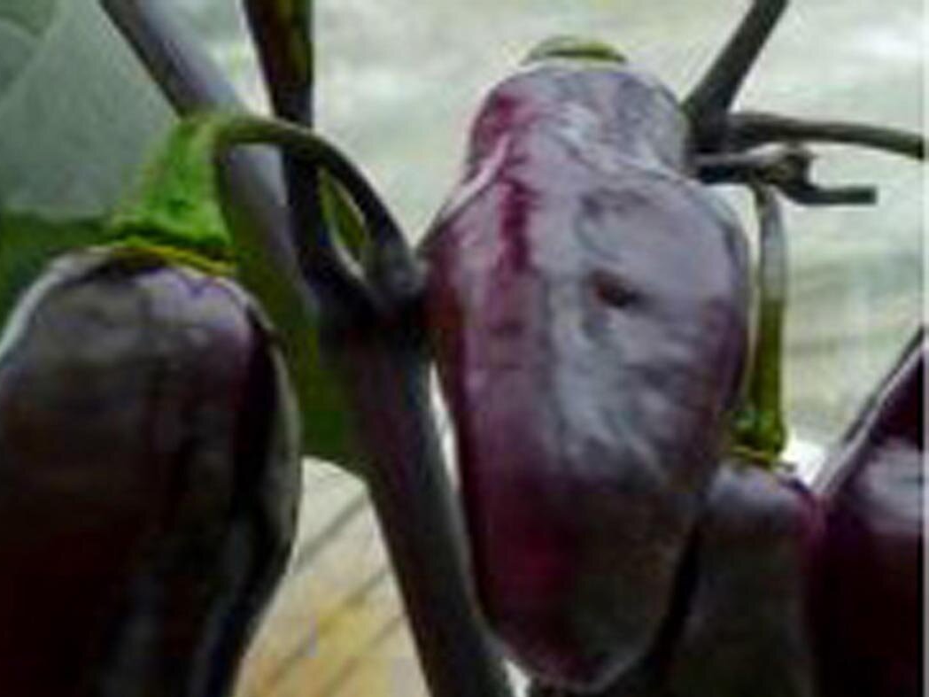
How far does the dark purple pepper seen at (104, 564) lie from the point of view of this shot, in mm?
It's about 421 millimetres away.

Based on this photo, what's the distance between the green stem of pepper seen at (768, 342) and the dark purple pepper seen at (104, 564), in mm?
81 millimetres

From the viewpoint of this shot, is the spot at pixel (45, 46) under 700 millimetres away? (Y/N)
Y

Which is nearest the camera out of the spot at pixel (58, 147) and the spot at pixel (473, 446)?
The spot at pixel (473, 446), it seems.

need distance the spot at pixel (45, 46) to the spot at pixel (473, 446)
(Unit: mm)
Estimated: 100 millimetres.

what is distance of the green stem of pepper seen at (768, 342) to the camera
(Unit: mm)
The green stem of pepper seen at (768, 342) sits about 469 millimetres away.

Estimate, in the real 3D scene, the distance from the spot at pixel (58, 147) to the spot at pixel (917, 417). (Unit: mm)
Looks like 93 millimetres.

